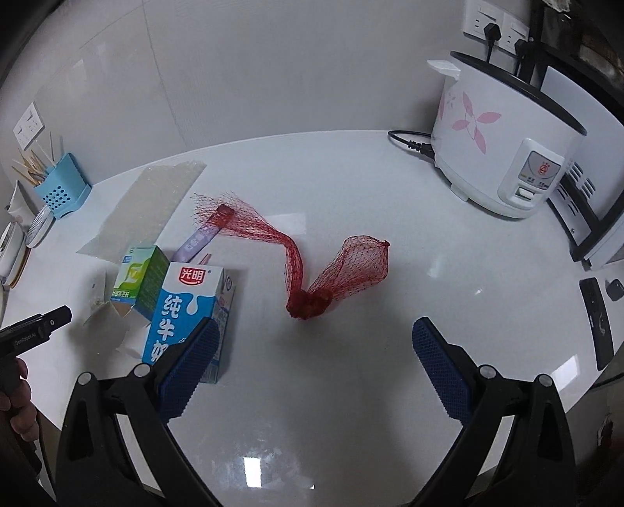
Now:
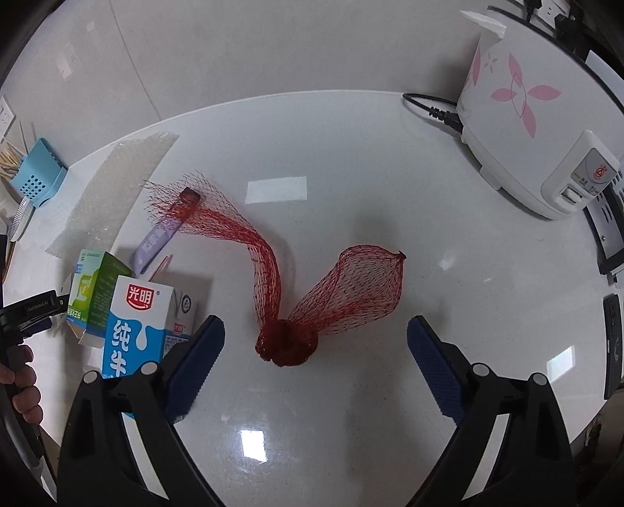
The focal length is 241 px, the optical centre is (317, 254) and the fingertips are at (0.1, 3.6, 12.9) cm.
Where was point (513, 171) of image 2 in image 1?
[474, 183]
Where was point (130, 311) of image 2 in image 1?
[182, 286]
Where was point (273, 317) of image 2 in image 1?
[297, 288]
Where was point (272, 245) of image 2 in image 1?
[295, 242]
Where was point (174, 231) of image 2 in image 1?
[212, 236]
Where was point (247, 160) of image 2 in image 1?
[269, 185]
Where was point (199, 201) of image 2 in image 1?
[233, 213]
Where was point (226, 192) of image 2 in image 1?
[255, 207]
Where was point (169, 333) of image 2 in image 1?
[217, 301]
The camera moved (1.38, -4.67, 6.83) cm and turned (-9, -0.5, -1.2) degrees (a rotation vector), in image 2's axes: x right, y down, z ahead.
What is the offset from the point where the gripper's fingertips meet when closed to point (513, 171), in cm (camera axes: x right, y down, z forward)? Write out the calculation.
Same point in image 1: (474, 183)
Lens distortion: too large to triangulate
Estimated depth: about 17.6 cm
Right of the camera: about 20.2 cm
Down from the camera: about -8.5 cm
From the fingertips = (right, down, depth) - fingertips = (20.2, -8.5, 17.6) - (0.1, 3.6, 12.9) = (20.1, -12.1, 4.7) cm
Between the fingers? no
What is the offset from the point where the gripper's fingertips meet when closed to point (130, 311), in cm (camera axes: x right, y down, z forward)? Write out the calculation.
Same point in image 1: (182, 286)
Lens distortion: too large to triangulate
Estimated depth: about 13.5 cm
Right of the camera: about -14.0 cm
Down from the camera: about 4.2 cm
From the fingertips = (right, down, depth) - fingertips = (-14.0, 4.2, 13.5) - (0.1, 3.6, 12.9) = (-14.1, 0.6, 0.6) cm
Between the fingers? no
